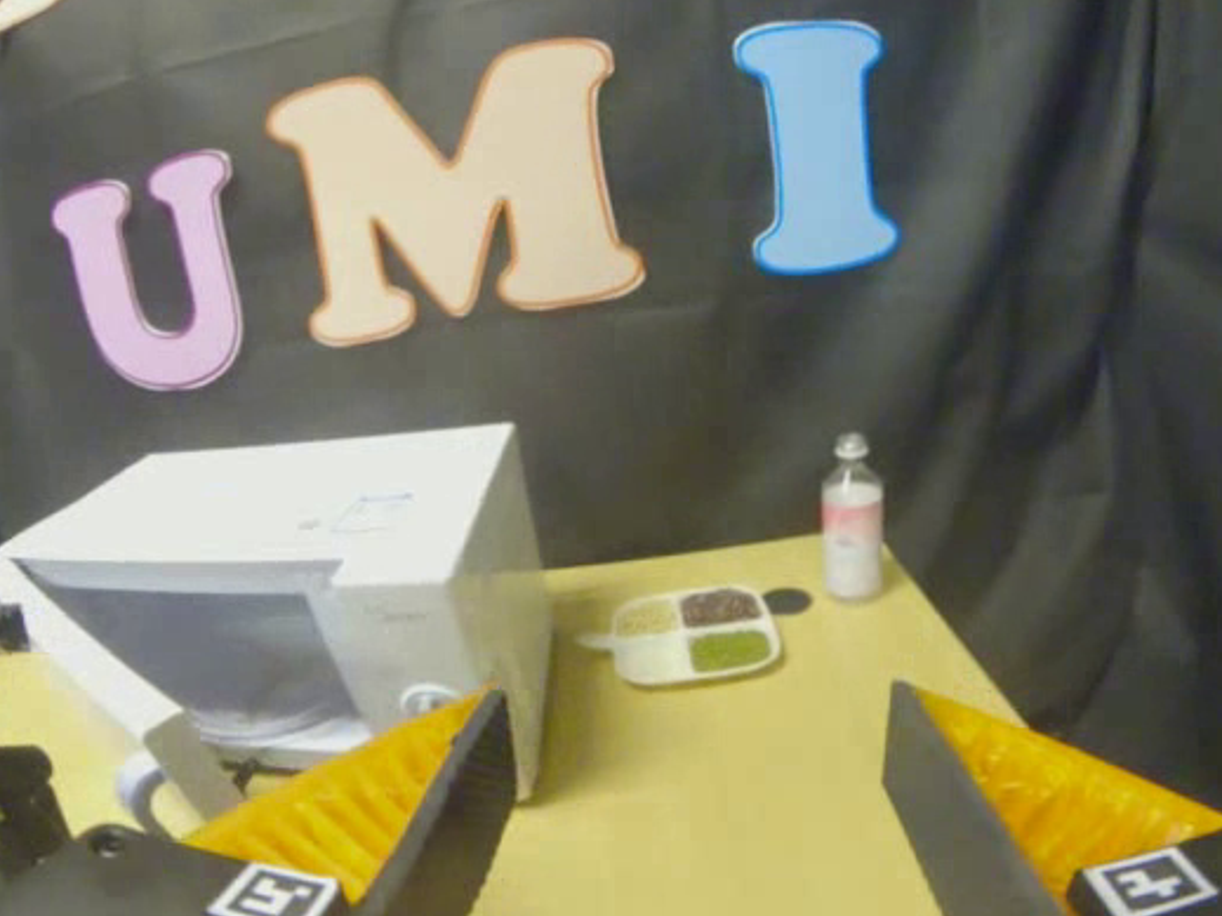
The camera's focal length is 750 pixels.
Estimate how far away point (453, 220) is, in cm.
72.5
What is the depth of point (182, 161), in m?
0.673
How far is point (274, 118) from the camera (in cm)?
66.7
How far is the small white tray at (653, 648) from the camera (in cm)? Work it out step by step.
Actual size ≈ 17.8 cm
Edge pixels: (595, 648), (773, 626)
Size in pixels = √((773 - 595)² + (648 - 626)²) = 179 px
Depth = focal length × actual size / size in pixels = 750 × 17.8 / 179 = 74.6 cm
